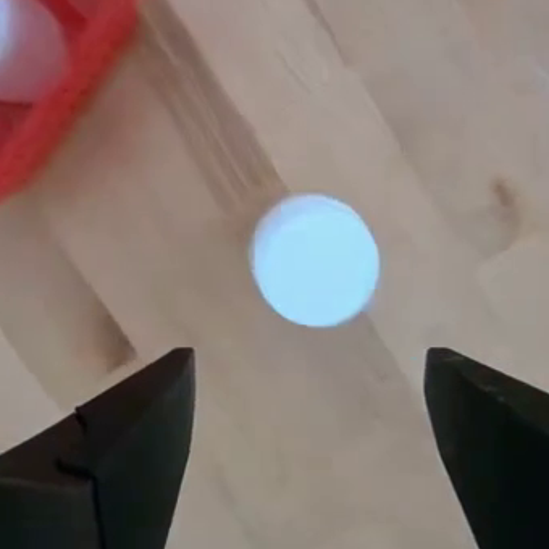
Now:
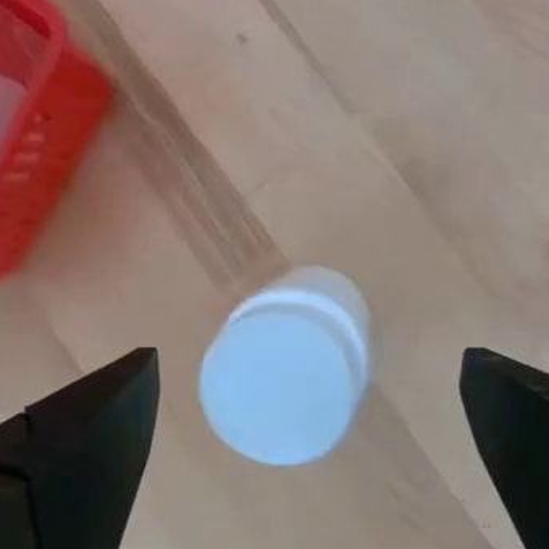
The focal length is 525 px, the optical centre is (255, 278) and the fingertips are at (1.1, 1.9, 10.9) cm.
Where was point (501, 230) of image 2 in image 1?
[458, 170]
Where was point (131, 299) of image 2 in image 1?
[141, 221]
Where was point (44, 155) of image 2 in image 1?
[80, 77]
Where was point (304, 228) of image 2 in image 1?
[303, 161]
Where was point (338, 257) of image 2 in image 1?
[333, 187]
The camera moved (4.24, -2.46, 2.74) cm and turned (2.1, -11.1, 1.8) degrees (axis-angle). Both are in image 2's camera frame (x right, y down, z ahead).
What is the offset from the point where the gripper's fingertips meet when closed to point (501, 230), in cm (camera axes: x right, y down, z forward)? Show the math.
Same point in image 1: (458, 170)
Lens distortion: small
Corrected for the turn = (458, 170) rotated by (-2.1, 11.1, -1.8) degrees = (580, 171)
Parallax in x = 580 − 501 = 79 px
Pixels from centre = 580 − 255 = 325 px
Depth = (focal length × move right − pixels from centre × move ahead) ÷ parallax = (525 × 4.24 − 325 × 2.74) ÷ 79 = (2226 − 890.5) ÷ 79 = 1335.5 ÷ 79 = 16.9 cm
Right of the camera = (x − centre x) × depth ÷ focal length = (501 − 255) × 16.9 ÷ 525 = 7.9 cm
Down from the camera = (y − centre y) × depth ÷ focal length = (230 − 278) × 16.9 ÷ 525 = -1.5 cm
From the fingertips = (right, down, depth) − fingertips = (7.9, -1.5, 16.9) − (1.1, 1.9, 10.9) = (6.8, -3.4, 6.0) cm
If I closed now, would that point be between the fingertips? no
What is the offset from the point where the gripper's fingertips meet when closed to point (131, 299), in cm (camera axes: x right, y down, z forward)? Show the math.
Same point in image 1: (141, 221)
Lens distortion: small
Corrected for the turn = (141, 221) rotated by (-2.1, 11.1, -1.8) degrees = (243, 243)
Parallax in x = 243 − 131 = 112 px
Pixels from centre = 243 − 255 = -12 px
Depth = (focal length × move right − pixels from centre × move ahead) ÷ parallax = (525 × 4.24 − (-12) × 2.74) ÷ 112 = (2226 − (-32.88)) ÷ 112 = 2258.88 ÷ 112 = 20.2 cm
Right of the camera = (x − centre x) × depth ÷ focal length = (131 − 255) × 20.2 ÷ 525 = -4.8 cm
Down from the camera = (y − centre y) × depth ÷ focal length = (299 − 278) × 20.2 ÷ 525 = 0.8 cm
From the fingertips = (right, down, depth) − fingertips = (-4.8, 0.8, 20.2) − (1.1, 1.9, 10.9) = (-5.9, -1.1, 9.3) cm
If I closed now, would that point be between the fingertips? no
